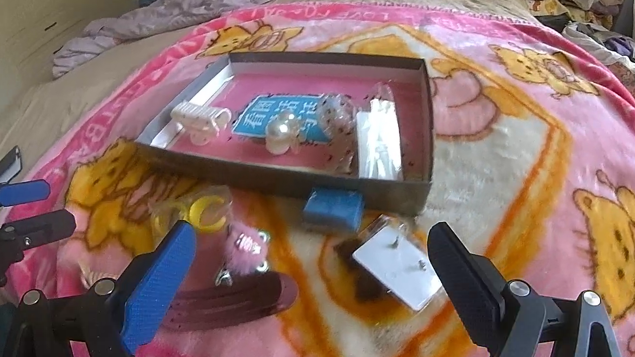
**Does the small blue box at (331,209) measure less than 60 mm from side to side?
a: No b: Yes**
b

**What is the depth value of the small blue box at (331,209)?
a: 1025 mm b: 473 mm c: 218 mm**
c

